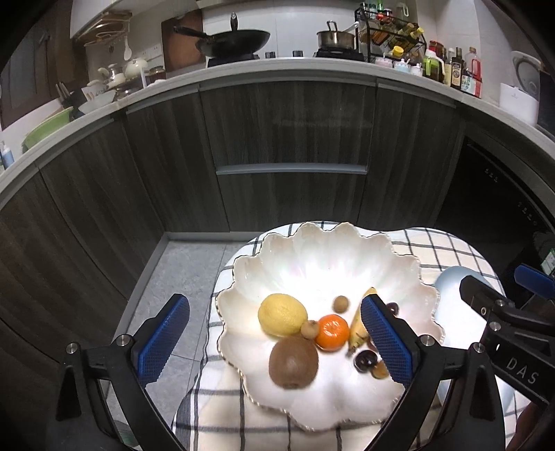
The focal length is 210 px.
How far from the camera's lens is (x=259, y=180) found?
821mm

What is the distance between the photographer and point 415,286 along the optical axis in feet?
0.838

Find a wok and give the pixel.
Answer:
(239,36)

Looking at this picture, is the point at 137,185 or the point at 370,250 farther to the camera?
the point at 137,185

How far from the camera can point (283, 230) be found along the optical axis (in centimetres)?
42.7

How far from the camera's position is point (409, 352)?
6.0 cm

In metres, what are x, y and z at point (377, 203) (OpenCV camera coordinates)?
(0.445, -0.140, 0.840)

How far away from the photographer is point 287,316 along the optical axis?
0.236 m

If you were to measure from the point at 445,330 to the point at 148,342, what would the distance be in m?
0.378

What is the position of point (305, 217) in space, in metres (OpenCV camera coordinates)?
(0.135, -0.078, 0.933)

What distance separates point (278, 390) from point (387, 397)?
5.26 inches

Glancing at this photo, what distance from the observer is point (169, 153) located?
0.751m

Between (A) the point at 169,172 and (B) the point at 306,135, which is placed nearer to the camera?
(B) the point at 306,135

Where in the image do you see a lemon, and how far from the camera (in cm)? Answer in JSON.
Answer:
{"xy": [283, 314], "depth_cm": 23.7}

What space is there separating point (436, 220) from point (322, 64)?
83.9 cm

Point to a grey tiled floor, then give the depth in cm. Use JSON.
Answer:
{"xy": [180, 264], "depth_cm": 102.9}

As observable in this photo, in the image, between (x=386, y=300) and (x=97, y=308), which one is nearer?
(x=386, y=300)

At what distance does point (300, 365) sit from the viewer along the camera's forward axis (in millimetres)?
194

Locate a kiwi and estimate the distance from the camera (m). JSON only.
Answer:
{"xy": [294, 362], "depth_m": 0.196}

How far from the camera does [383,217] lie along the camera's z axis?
890mm

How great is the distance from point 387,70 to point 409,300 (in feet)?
2.212

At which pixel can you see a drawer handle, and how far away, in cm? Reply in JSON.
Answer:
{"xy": [291, 169], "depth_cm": 77.5}

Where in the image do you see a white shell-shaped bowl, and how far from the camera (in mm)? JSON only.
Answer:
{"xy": [312, 264], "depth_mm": 340}
